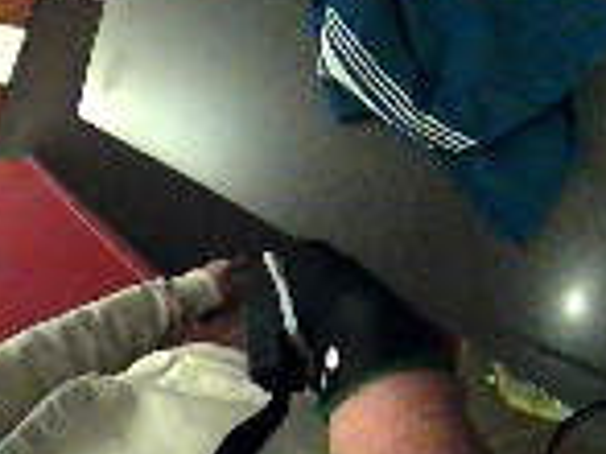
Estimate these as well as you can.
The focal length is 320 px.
The real-world distance between the spot at [410, 88] and the spot at [488, 92] is approximately 6.9 cm.
The vector from the spot at [340, 142] to the spot at [439, 303] has a length of 19.9 cm.
As far as I can tell, the spot at [340, 142] is 34.7 cm from the camera.
Between the spot at [488, 92] and the spot at [488, 319], the object deeper in the scene is the spot at [488, 319].
The real-world distance between the spot at [488, 319] and the spot at [447, 6] is approximately 29.8 cm.
In this image, the spot at [439, 303] is behind the spot at [447, 6] by roughly 8.3 cm.
